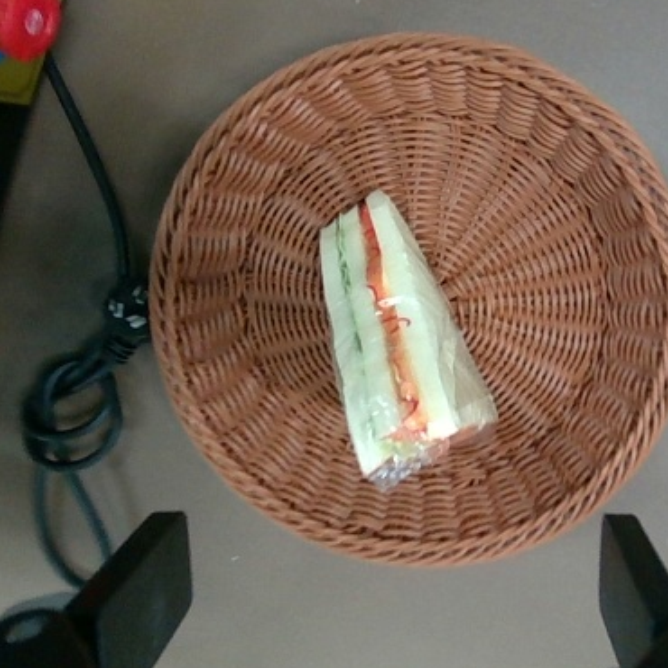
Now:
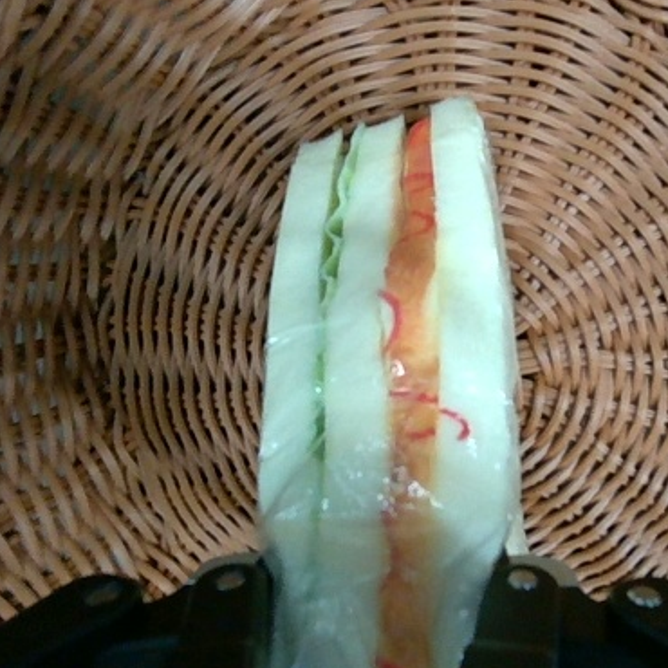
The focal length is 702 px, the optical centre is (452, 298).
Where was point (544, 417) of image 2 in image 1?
[465, 316]
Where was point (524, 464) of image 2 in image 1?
[467, 342]
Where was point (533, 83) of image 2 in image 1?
[412, 162]
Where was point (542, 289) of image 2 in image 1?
[448, 257]
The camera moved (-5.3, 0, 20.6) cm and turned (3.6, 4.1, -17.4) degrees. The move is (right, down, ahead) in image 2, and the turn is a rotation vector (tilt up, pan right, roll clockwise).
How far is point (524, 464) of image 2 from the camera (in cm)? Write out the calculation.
In image 1: (467, 342)
Lens distortion: small
Without the rotation = (467, 342) rotated by (-3.6, -4.1, 17.4) degrees = (397, 381)
Parallax in x = 397 − 524 = -127 px
Pixels from centre = 397 − 452 = -55 px
Depth = (focal length × move right − pixels from centre × move ahead) ÷ parallax = (702 × (-5.3) − (-55) × 20.6) ÷ (-127) = (-3720.6 − (-1133)) ÷ (-127) = -2587.6 ÷ (-127) = 20.4 cm
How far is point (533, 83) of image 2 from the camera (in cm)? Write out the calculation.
In image 1: (412, 162)
Lens distortion: small
Without the rotation = (412, 162) rotated by (-3.6, -4.1, 17.4) degrees = (399, 193)
Parallax in x = 399 − 533 = -134 px
Pixels from centre = 399 − 452 = -53 px
Depth = (focal length × move right − pixels from centre × move ahead) ÷ parallax = (702 × (-5.3) − (-53) × 20.6) ÷ (-134) = (-3720.6 − (-1091.8)) ÷ (-134) = -2628.8 ÷ (-134) = 19.6 cm
